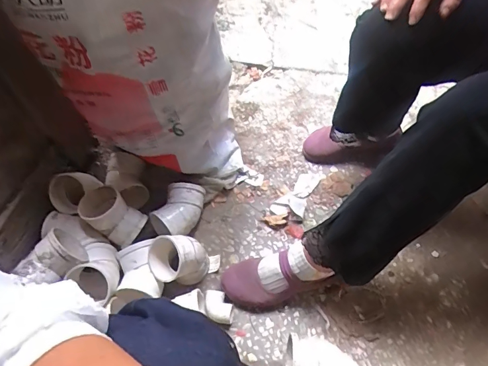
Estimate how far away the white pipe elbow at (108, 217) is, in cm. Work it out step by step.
Edges: (85, 193), (137, 236)
True span ≈ 13.0 cm
Span in the image = √((137 - 85)² + (236 - 193)²) = 67 px
Focal length ≈ 380 px
Distance from the camera = focal length · true span / span in the image = 380 · 13.0 / 67 = 73.7 cm
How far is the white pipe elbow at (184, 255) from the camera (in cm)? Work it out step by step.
Edges: (147, 260), (209, 260)
True span ≈ 11.6 cm
Span in the image = 209 - 147 = 62 px
Distance from the camera = focal length · true span / span in the image = 380 · 11.6 / 62 = 71.1 cm
